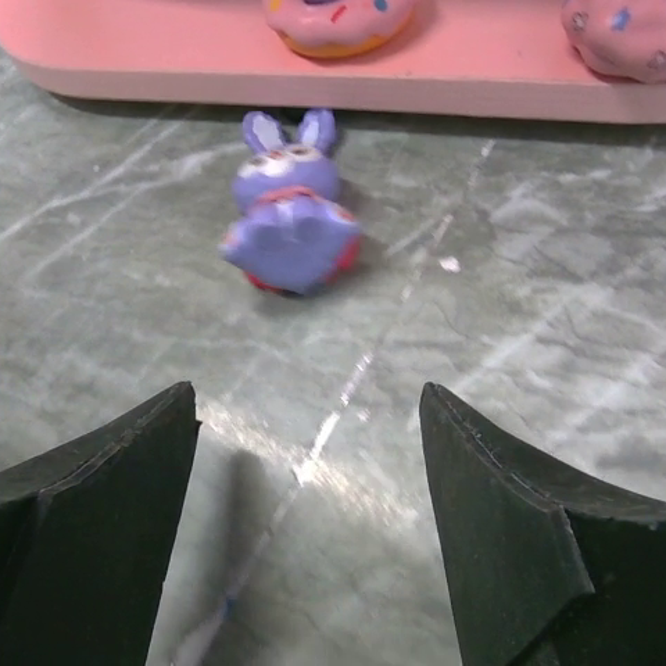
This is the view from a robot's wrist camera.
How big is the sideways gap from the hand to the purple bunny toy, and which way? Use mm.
Left: 4 mm.
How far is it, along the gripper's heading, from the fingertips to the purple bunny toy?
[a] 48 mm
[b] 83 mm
[a] 48 mm
